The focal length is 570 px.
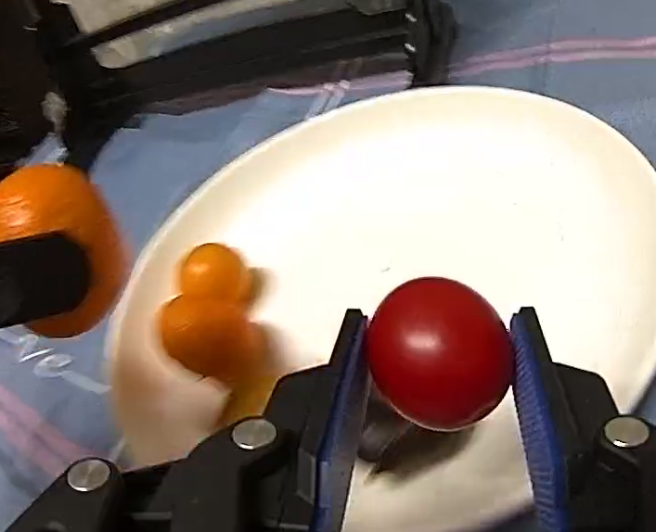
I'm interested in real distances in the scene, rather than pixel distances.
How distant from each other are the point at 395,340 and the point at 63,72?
496 mm

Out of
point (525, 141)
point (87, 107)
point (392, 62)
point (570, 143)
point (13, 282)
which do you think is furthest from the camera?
point (87, 107)

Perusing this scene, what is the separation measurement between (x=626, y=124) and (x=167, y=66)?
1.233ft

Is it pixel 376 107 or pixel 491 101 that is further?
pixel 376 107

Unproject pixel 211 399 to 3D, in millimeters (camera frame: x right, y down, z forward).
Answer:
(-54, 60, 249)

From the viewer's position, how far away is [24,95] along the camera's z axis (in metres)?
1.39

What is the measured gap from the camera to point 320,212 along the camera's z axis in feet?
1.02

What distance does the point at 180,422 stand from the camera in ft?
0.78

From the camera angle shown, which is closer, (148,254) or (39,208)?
(39,208)

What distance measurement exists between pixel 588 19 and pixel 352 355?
346 mm

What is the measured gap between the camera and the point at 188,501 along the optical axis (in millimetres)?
72

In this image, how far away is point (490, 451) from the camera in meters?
0.18

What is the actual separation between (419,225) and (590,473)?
211 millimetres

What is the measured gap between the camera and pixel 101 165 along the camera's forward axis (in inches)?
19.34

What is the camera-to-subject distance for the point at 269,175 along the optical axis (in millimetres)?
329

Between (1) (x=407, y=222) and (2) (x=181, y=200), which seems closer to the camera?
(1) (x=407, y=222)

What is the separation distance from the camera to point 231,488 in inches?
2.92

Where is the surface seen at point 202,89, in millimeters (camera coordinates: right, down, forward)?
(-111, -146, 465)

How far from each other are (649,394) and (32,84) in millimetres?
1626

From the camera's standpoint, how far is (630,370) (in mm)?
157

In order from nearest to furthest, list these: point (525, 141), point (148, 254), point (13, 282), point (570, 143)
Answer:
1. point (13, 282)
2. point (570, 143)
3. point (525, 141)
4. point (148, 254)

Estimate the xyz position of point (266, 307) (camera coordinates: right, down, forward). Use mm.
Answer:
(-30, 20, 280)

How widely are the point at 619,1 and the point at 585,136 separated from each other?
0.19 metres
